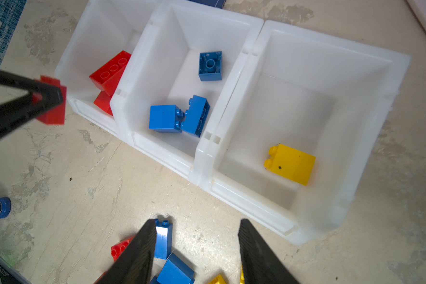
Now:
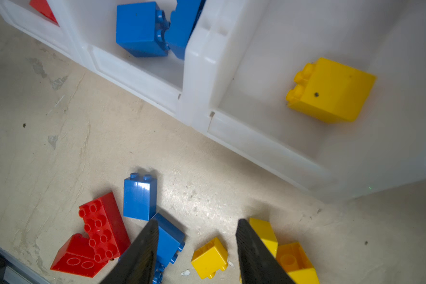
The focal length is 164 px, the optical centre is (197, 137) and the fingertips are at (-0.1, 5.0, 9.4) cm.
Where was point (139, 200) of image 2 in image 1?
[159, 242]
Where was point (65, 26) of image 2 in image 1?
[119, 121]
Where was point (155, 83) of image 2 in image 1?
[175, 157]
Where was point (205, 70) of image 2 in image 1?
[207, 159]
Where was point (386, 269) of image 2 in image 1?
out of view
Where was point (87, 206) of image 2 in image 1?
[118, 247]
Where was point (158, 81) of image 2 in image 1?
[176, 156]
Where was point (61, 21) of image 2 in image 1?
[117, 118]
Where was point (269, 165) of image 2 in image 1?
[254, 215]
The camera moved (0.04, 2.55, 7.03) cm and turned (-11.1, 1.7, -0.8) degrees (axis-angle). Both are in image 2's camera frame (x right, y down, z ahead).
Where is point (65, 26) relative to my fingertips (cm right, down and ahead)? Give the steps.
Match in image 1: (119, 121)
Lens distortion: small, but non-square pixels can throw off triangulation
Depth ≈ 13.1 cm
Right of the camera ≈ -10.6 cm
Down from the camera ≈ -8.4 cm
Offset = (right, down, depth) − fingertips = (-10.6, -8.4, 13.1) − (-0.1, 5.0, 9.4) = (-10.5, -13.4, 3.7) cm
Between the fingers? no
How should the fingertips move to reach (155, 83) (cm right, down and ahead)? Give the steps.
Match in image 1: (175, 157)
Lens distortion: small, but non-square pixels can throw off triangulation
Depth ≈ 13.3 cm
Right of the camera ≈ -3.4 cm
Down from the camera ≈ -4.2 cm
Offset = (right, down, depth) − fingertips = (-3.4, -4.2, 13.3) − (-0.1, 5.0, 9.4) = (-3.3, -9.2, 3.9) cm
Between the fingers? no
